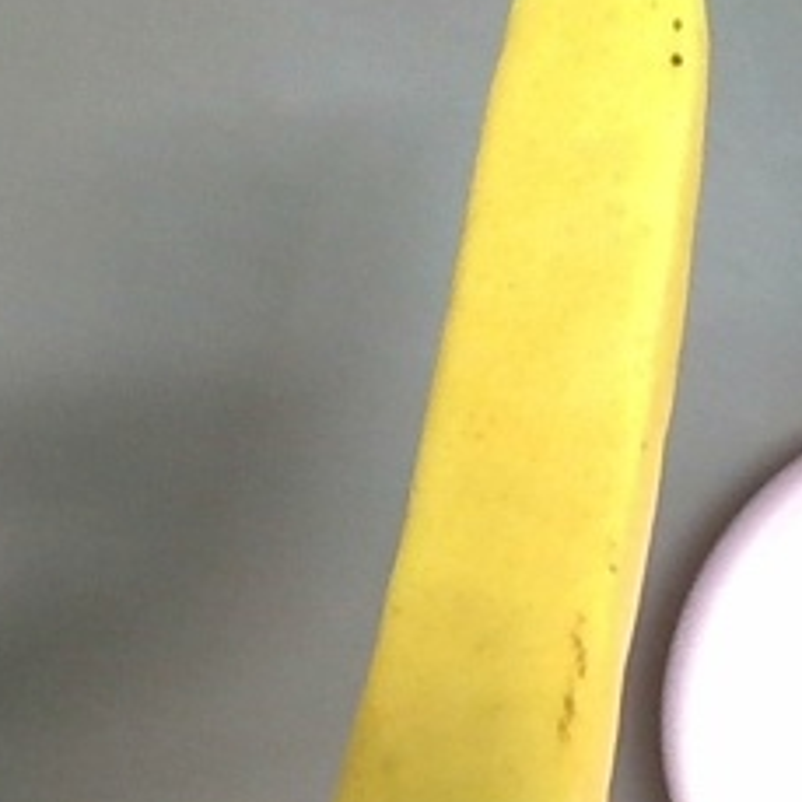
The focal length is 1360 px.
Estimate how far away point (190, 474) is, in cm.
40.0
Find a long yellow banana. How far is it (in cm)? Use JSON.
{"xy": [474, 796], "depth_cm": 14.9}
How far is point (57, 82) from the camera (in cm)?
37.8
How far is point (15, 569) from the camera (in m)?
0.395
